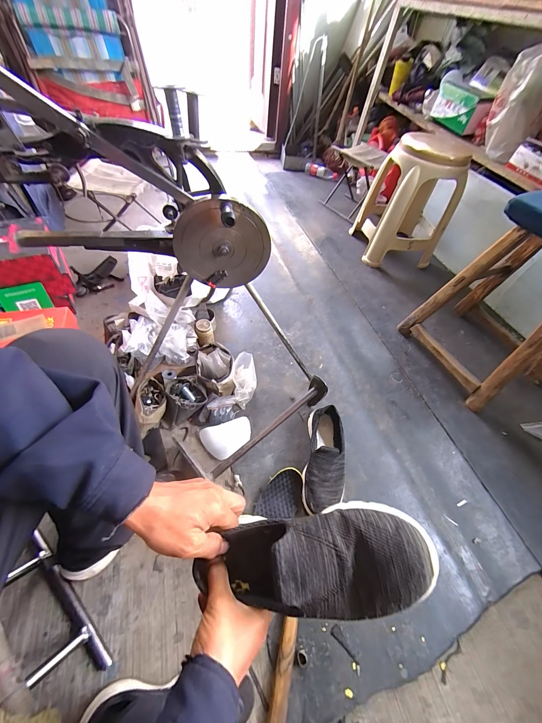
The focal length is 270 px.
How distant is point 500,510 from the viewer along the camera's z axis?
661mm

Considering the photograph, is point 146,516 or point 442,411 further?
point 442,411

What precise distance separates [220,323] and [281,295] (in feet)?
0.844

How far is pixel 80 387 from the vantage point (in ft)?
1.011

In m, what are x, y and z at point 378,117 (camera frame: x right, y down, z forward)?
(0.531, -1.200, 1.306)

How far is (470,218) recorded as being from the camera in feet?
3.330

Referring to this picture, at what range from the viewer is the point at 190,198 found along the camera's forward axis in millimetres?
411

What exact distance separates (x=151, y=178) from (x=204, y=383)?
44.0cm

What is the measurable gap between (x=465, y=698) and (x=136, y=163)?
3.361 ft

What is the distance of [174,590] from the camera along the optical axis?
54.1cm

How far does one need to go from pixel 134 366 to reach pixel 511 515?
989mm

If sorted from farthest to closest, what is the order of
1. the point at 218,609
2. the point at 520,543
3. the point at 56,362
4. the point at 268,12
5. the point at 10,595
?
the point at 268,12
the point at 520,543
the point at 10,595
the point at 56,362
the point at 218,609

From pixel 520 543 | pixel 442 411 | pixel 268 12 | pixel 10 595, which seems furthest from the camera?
pixel 268 12

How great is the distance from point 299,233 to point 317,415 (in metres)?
0.886

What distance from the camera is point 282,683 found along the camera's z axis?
18.89 inches

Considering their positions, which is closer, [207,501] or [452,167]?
[207,501]

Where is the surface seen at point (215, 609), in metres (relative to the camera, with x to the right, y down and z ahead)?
(-0.057, 0.255, 0.288)

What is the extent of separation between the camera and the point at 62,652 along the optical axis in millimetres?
453

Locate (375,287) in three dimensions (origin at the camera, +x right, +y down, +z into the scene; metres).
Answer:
(0.407, -0.288, 1.047)

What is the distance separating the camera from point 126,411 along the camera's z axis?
444 millimetres

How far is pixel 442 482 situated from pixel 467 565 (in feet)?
0.551

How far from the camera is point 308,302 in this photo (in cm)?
99.3

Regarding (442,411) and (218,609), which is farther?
(442,411)
